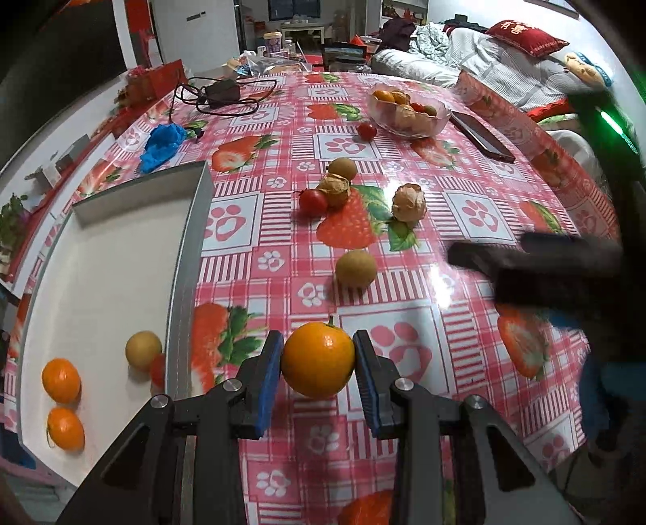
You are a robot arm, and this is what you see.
Which way does the white tray near (190,250) have to go in the picture to reach the blue crumpled bag near (163,142)? Up or down?
Options: up | down
Answer:
up
Considering the location of the dark phone near (482,136), what displacement along the camera's left/right, up/down and forward/back would the white tray near (190,250) need to reach it?
Options: 37.2 centimeters to the right; 21.9 centimeters down; 14.5 centimeters forward | 37.2 centimeters to the left; 21.9 centimeters down; 14.5 centimeters forward | 37.2 centimeters to the left; 21.9 centimeters up; 14.5 centimeters forward | 37.2 centimeters to the right; 21.9 centimeters up; 14.5 centimeters forward
Answer:
37.2 centimeters to the right; 21.9 centimeters up; 14.5 centimeters forward
From the camera's view, to reach the cherry tomato near (313,201), which way must the white tray near (190,250) travel horizontally?
Options: right | left
Answer:
right
quick one: does the cherry tomato near (313,201) move right or left to get to the brown round fruit near (143,349)?
Options: left | right
Answer:
left
To reach the brown round fruit near (143,349) in this image, which way should the dark phone go vertically?
Options: up | down
Answer:
down
Seen from the camera, does the blue crumpled bag near (163,142) have to move closer or farther to get over to the white tray near (190,250)?
Options: farther | closer
Answer:
closer
hey, quick one: if someone slid the brown round fruit near (143,349) over to the cherry tomato near (313,201), would it be getting closer to the camera or farther from it?
Options: closer | farther
Answer:
farther
